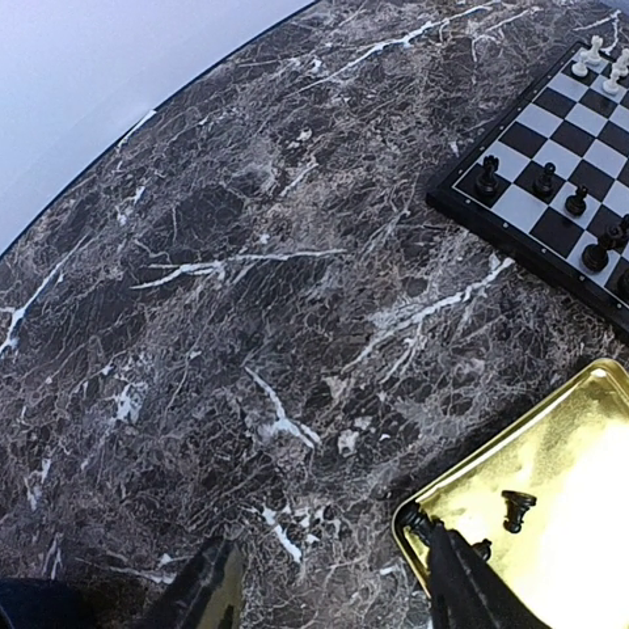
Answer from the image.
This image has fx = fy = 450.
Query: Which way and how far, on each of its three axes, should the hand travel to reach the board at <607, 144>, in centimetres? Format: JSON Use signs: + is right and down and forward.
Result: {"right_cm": 22.8, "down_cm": -9.3, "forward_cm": 26.9}
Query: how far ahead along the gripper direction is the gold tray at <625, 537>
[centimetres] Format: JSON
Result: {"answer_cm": 7.4}
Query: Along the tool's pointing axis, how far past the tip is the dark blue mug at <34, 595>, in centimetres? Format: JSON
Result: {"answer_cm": 5.3}
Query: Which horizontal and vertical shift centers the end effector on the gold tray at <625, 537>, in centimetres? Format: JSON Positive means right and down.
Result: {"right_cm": 18.1, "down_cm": 12.1}
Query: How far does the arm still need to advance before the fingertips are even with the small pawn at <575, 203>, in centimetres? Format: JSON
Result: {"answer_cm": 22.1}
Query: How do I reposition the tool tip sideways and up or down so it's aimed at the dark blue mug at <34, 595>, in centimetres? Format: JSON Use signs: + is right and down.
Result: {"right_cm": -18.7, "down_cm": 15.9}
